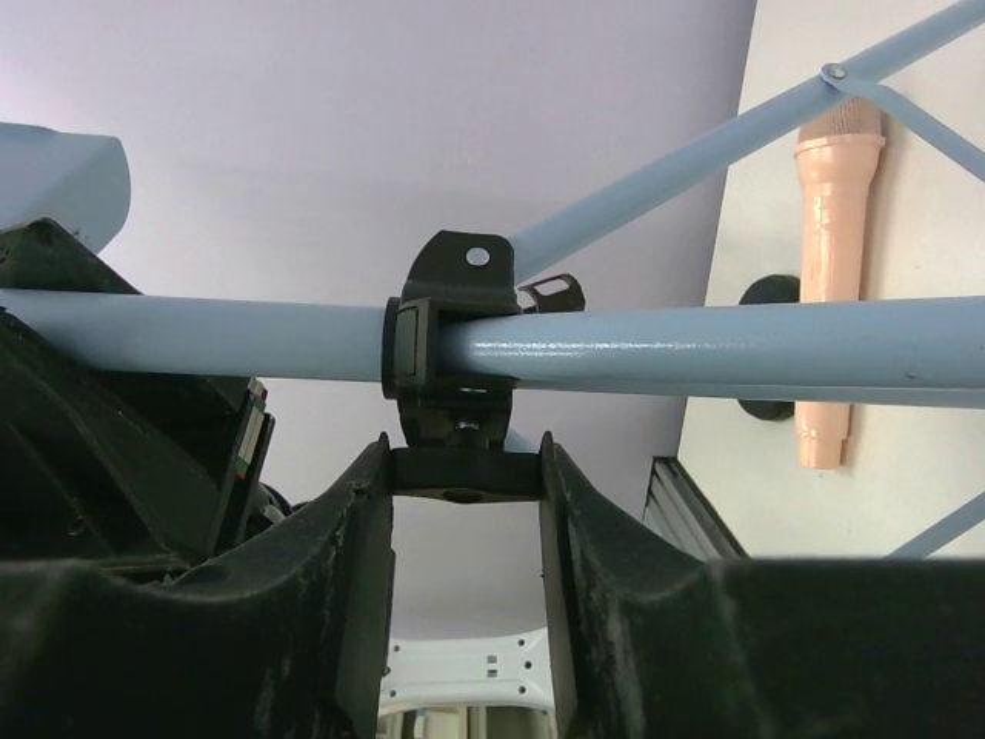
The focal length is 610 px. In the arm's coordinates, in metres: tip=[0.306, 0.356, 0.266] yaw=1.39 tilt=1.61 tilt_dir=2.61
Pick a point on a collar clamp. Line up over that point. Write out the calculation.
Collar clamp: at (450, 330)
Spot straight below the gripper: (472, 452)
Gap right in the picture: about 0.034 m, ignoring height (the point only appears left of the landing spot because of the viewpoint)
Gap up in the picture: about -0.005 m, ignoring height (the point only appears above the landing spot because of the viewpoint)
Picture right, in the arm's axes = (cos(yaw), sin(yaw)) = (cos(1.39), sin(1.39)) = (0.180, 0.984)
Picture up, in the arm's axes = (-sin(yaw), cos(yaw)) = (-0.984, 0.180)
Move = gap right * picture right + gap up * picture up = 0.034 * (0.180, 0.984) + (-0.005) * (-0.984, 0.180) = (0.011, 0.033) m
New position = tip + move = (0.306, 0.356) + (0.011, 0.033) = (0.317, 0.389) m
Length of the move = sqrt(0.011^2 + 0.033^2) = 0.035 m
Lined up to begin with (within 0.02 m)? 0.035 >= 0.02, so no
